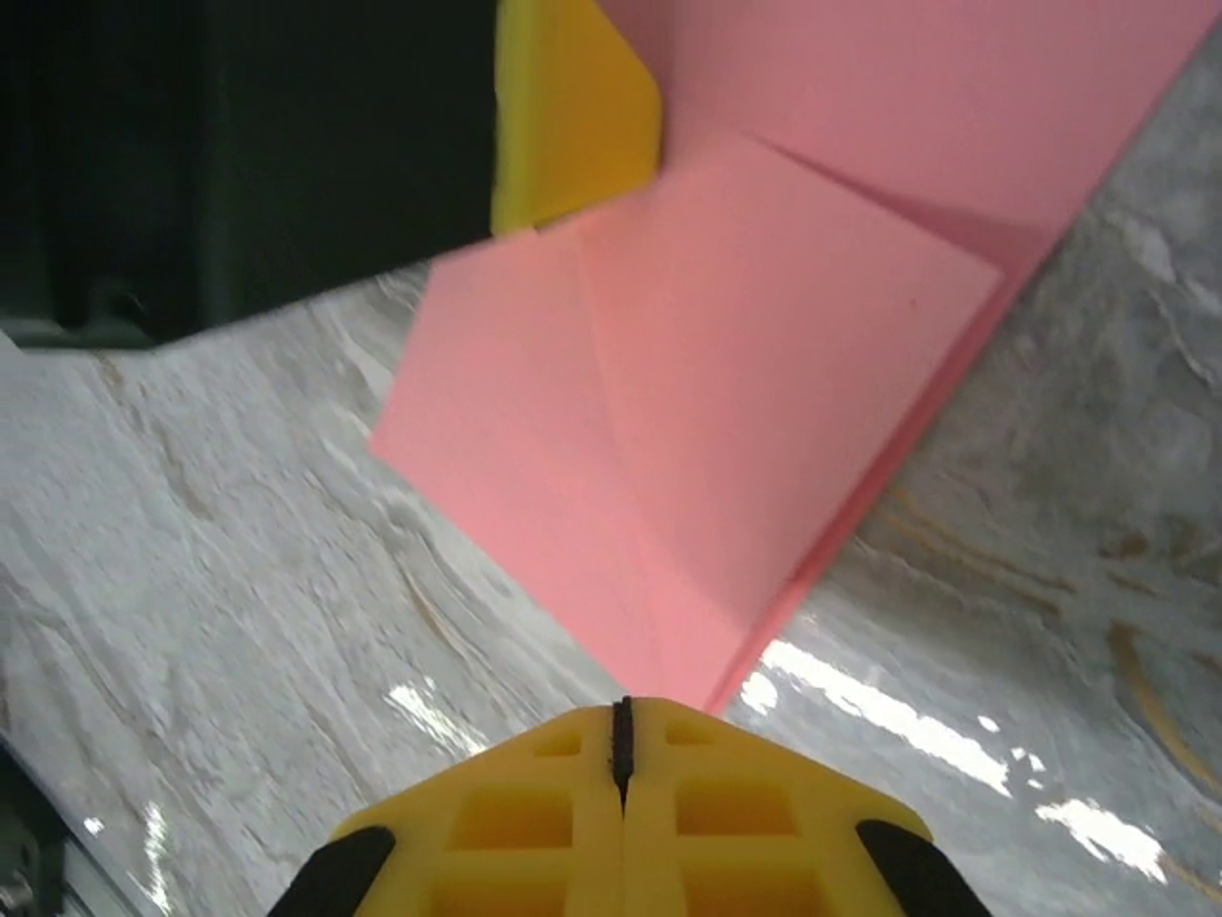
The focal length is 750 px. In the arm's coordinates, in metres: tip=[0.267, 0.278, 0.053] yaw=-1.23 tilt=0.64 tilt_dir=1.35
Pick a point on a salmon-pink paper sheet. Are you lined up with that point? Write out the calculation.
Salmon-pink paper sheet: at (659, 396)
Going straight down, the gripper lands at: (745, 643)
Gap right in the image: about -0.015 m
Gap up in the image: about 0.042 m
Image right, in the arm's axes = (cos(yaw), sin(yaw)) = (cos(-1.23), sin(-1.23)) = (0.334, -0.942)
Image up, in the arm's axes = (-sin(yaw), cos(yaw)) = (0.942, 0.334)
Move = gap right * image right + gap up * image up = -0.015 * (0.334, -0.942) + 0.042 * (0.942, 0.334) = (0.035, 0.028) m
New position = tip + move = (0.267, 0.278) + (0.035, 0.028) = (0.302, 0.306) m
Length of the move = sqrt(0.035^2 + 0.028^2) = 0.045 m
Lined up (within 0.02 m)? 0.045 >= 0.02, so no
